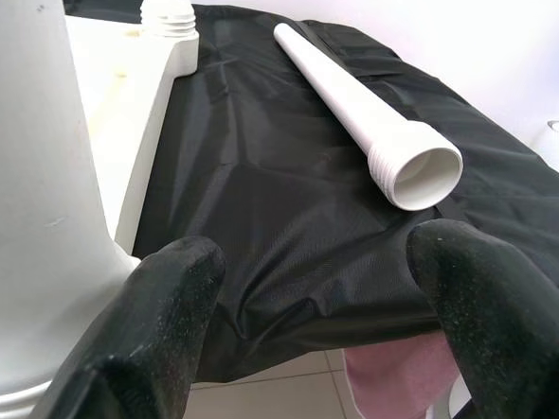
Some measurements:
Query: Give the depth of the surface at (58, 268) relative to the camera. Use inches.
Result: About 3.1 in from the camera.
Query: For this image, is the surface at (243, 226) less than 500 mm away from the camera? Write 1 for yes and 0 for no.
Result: 1
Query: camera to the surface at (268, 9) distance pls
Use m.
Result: Around 0.600 m.
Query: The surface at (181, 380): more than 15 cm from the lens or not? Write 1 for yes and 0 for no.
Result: 0
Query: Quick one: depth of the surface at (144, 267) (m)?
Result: It's about 0.075 m away.
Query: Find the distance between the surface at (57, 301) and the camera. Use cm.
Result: It's 8.2 cm away.
